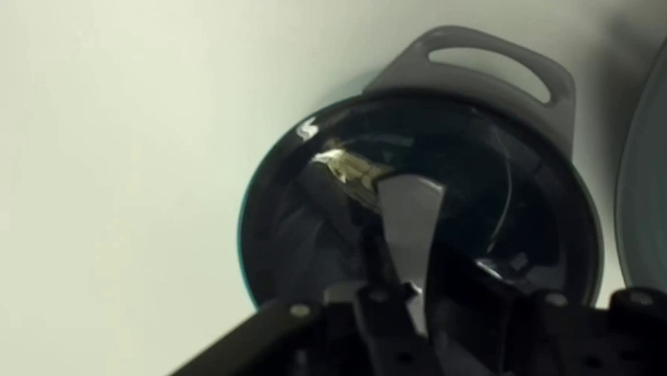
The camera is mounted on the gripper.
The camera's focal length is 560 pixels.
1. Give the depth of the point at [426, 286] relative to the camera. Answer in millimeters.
It's about 159 mm away.
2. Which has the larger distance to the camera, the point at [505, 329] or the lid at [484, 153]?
I'd go with the lid at [484, 153].
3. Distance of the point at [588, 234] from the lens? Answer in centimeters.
About 16.8 cm from the camera.
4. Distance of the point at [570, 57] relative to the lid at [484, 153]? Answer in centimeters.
I'd say 9.4 cm.
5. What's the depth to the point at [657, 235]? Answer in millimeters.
Around 228 mm.
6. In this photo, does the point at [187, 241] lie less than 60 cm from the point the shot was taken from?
Yes
